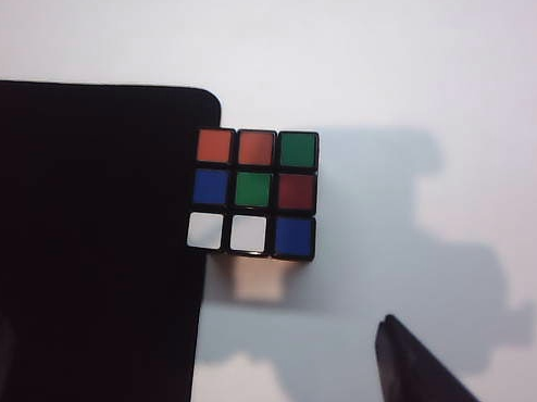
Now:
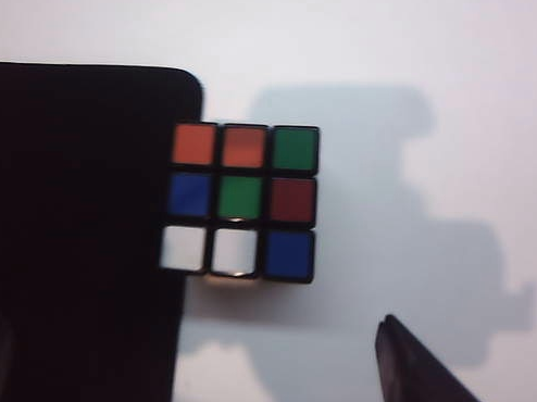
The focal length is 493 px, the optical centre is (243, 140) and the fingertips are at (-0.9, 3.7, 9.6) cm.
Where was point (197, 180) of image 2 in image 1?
[217, 176]
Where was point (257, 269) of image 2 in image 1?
[267, 249]
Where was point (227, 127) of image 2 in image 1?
[242, 132]
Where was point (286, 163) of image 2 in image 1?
[291, 161]
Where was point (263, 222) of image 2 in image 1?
[272, 209]
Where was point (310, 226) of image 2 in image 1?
[312, 213]
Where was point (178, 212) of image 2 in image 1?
[202, 201]
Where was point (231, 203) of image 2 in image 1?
[246, 194]
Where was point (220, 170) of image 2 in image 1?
[236, 167]
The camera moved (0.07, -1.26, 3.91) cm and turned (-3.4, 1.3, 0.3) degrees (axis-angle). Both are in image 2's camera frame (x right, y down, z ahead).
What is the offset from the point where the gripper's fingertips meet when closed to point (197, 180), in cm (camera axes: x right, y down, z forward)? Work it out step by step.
In image 1: (217, 176)
Lens distortion: small
Without the rotation = (217, 176) rotated by (3.4, -1.3, -0.3) degrees = (206, 147)
Shift in y = 147 − 180 = -33 px
Pixels from centre = 147 − 140 = 7 px
Depth = (focal length × move down − pixels from centre × move ahead) ÷ shift = (493 × (-1.26) − 7 × 3.91) ÷ (-33) = (-621.18 − 27.37) ÷ (-33) = -648.55 ÷ (-33) = 19.7 cm
Right of the camera = (x − centre x) × depth ÷ focal length = (197 − 243) × 19.7 ÷ 493 = -1.8 cm
Down from the camera = (y − centre y) × depth ÷ focal length = (180 − 140) × 19.7 ÷ 493 = 1.6 cm
Offset = (right, down, depth) − fingertips = (-1.8, 1.6, 19.7) − (-0.9, 3.7, 9.6) = (-0.9, -2.1, 10.1) cm
Between the fingers? no
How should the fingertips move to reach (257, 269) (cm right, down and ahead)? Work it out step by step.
In image 1: (267, 249)
Lens distortion: small
Without the rotation = (267, 249) rotated by (3.4, -1.3, -0.3) degrees = (256, 219)
Shift in y = 219 − 269 = -50 px
Pixels from centre = 219 − 140 = 79 px
Depth = (focal length × move down − pixels from centre × move ahead) ÷ shift = (493 × (-1.26) − 79 × 3.91) ÷ (-50) = (-621.18 − 308.89) ÷ (-50) = -930.07 ÷ (-50) = 18.6 cm
Right of the camera = (x − centre x) × depth ÷ focal length = (257 − 243) × 18.6 ÷ 493 = 0.5 cm
Down from the camera = (y − centre y) × depth ÷ focal length = (269 − 140) × 18.6 ÷ 493 = 4.9 cm
Offset = (right, down, depth) − fingertips = (0.5, 4.9, 18.6) − (-0.9, 3.7, 9.6) = (1.4, 1.2, 9.0) cm
Between the fingers? no
